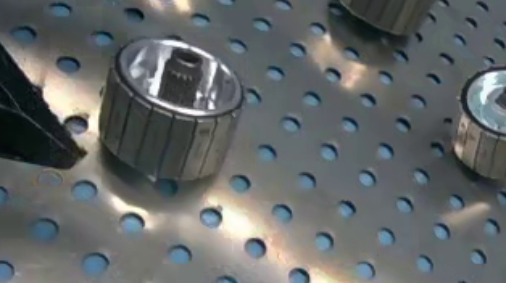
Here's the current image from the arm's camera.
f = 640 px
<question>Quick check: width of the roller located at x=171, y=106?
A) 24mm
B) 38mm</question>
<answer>B) 38mm</answer>
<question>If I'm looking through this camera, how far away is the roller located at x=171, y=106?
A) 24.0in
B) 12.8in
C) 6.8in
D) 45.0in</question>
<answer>C) 6.8in</answer>
